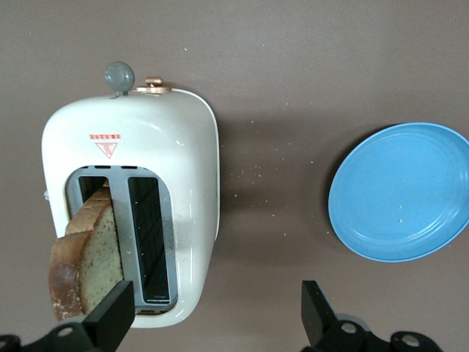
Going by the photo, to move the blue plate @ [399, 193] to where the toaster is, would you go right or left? left
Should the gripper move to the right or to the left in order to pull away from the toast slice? right
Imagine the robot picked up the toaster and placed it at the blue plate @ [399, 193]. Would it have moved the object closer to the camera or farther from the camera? farther
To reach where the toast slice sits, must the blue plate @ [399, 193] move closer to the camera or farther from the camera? closer
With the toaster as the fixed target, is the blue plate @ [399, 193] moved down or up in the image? up
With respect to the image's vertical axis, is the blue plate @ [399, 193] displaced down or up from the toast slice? up
